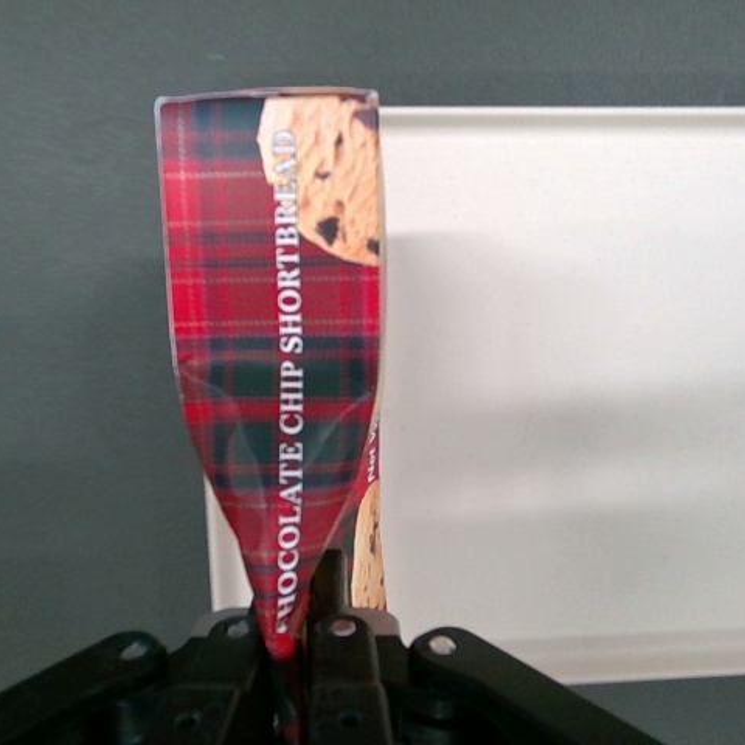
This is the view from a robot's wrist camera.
The real width of the box is roughly 36 millimetres.
From the lens, the box is about 108 millimetres away.
